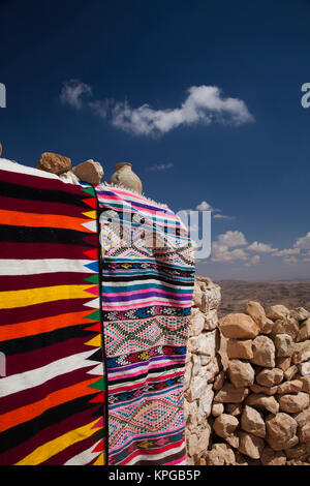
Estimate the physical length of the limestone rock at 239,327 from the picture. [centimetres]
30 cm.
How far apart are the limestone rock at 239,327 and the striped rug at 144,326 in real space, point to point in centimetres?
107 cm.
